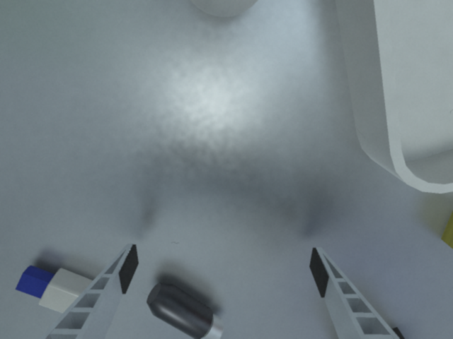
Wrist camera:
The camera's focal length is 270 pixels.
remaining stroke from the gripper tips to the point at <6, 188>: 1.2 cm
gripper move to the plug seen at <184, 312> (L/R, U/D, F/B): left: 2.5 cm, down: 4.4 cm and back: 0.0 cm
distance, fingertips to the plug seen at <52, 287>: 10.3 cm
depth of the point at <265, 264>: 17.3 cm
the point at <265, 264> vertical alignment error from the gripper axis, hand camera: down: 2.4 cm
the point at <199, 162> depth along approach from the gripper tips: 1.6 cm
